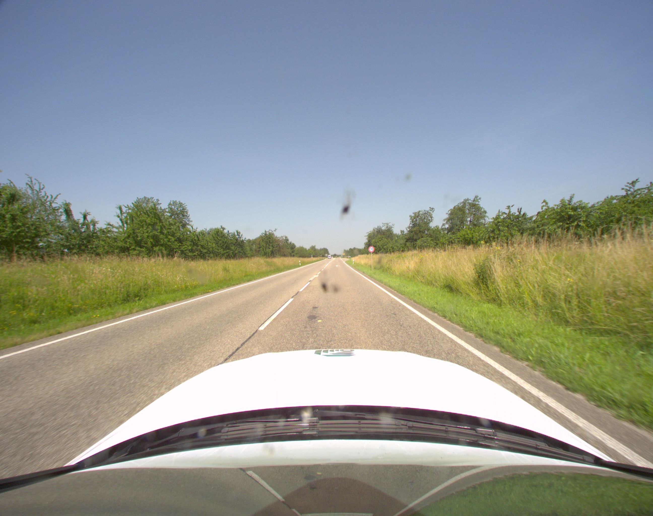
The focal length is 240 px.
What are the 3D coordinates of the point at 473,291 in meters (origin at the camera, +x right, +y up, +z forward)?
(4.75, -1.14, 8.14)

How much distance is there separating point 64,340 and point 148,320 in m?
1.60

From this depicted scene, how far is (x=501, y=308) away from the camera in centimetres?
635

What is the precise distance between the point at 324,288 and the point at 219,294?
490cm

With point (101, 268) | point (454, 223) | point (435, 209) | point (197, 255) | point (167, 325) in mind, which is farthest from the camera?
point (435, 209)

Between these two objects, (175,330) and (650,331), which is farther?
(175,330)

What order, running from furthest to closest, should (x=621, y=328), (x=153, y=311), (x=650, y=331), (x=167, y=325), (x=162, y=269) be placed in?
(x=162, y=269)
(x=153, y=311)
(x=167, y=325)
(x=621, y=328)
(x=650, y=331)

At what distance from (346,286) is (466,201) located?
48.0 m

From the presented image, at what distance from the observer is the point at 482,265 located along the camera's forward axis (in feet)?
26.8

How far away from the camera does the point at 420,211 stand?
167 ft

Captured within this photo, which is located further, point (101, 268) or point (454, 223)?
point (454, 223)

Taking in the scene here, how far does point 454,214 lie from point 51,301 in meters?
52.9

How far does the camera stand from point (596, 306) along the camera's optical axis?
4.45m

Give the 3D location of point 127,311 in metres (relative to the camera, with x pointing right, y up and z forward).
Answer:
(-6.05, -1.61, 7.27)

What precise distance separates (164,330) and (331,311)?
4014mm

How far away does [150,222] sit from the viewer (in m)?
25.5

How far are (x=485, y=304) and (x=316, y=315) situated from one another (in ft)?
15.6

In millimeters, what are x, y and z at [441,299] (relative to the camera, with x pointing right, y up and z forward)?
(3562, -1373, 7907)

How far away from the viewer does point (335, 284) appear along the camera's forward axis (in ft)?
45.5

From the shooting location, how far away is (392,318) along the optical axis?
626 centimetres

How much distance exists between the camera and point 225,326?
224 inches

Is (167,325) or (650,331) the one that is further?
(167,325)

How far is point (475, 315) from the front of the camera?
5.53 meters
